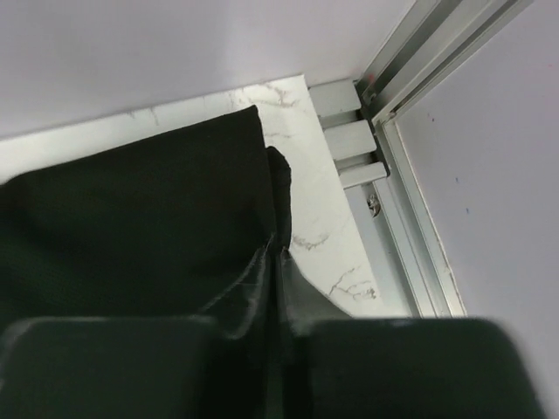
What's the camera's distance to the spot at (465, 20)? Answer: 15.2 cm.
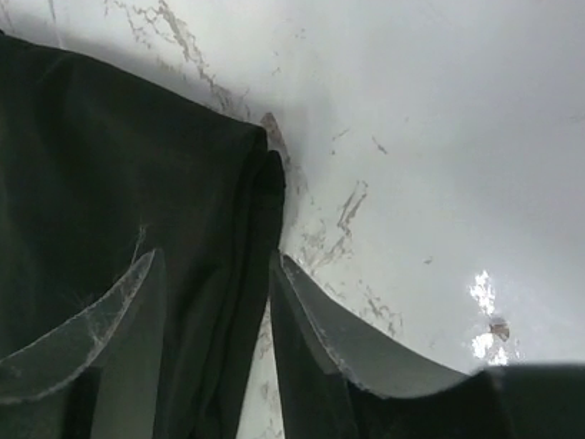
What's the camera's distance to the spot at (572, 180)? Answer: 15.0 cm.
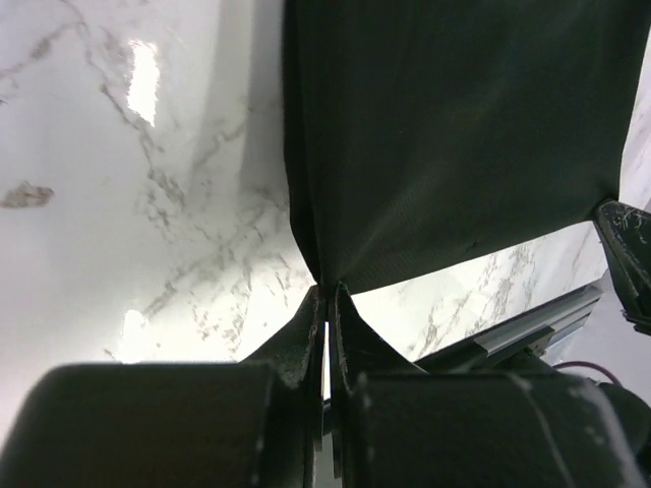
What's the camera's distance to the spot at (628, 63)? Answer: 23.5 cm.
